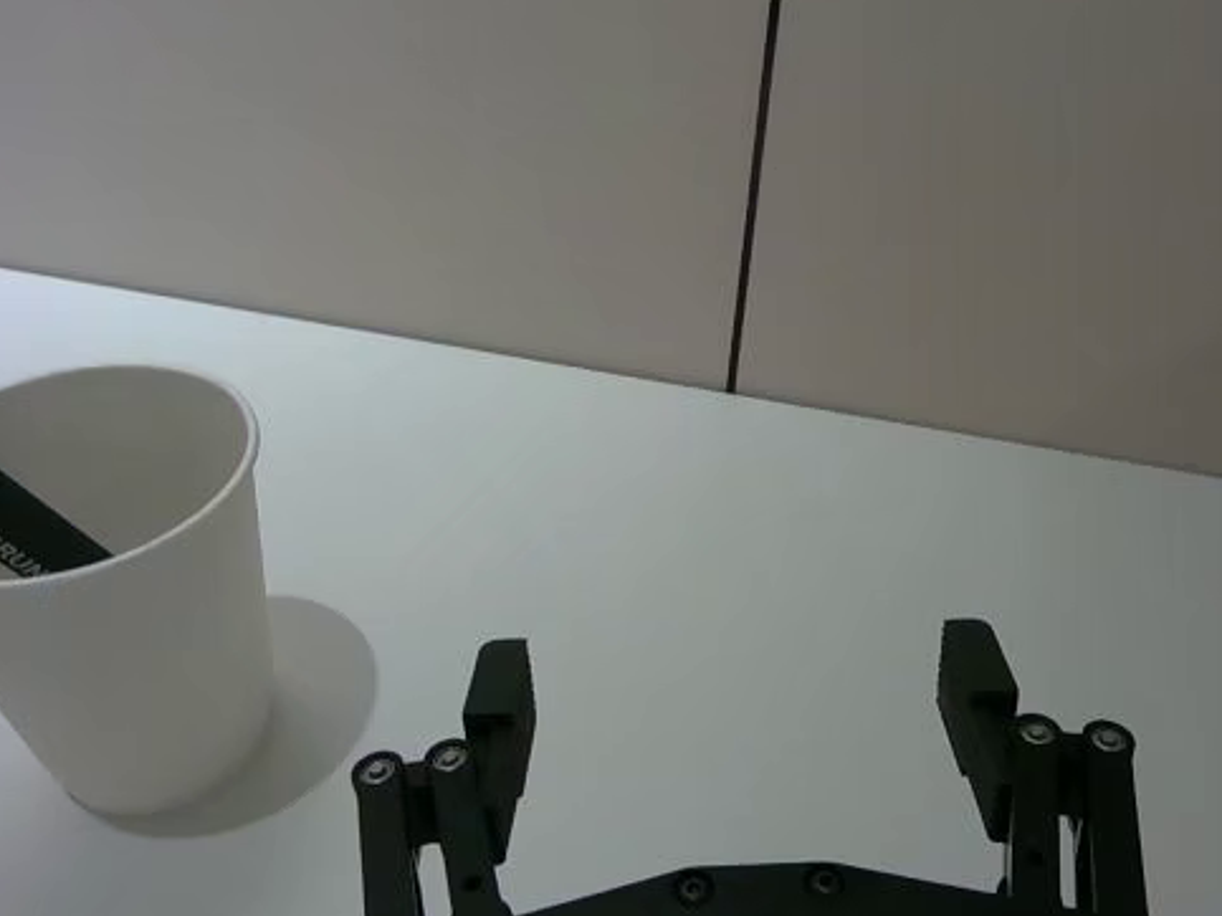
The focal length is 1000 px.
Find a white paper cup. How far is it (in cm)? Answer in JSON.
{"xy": [125, 664], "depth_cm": 25.1}
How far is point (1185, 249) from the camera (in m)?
0.409
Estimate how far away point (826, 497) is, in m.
0.440
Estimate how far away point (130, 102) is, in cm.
46.5
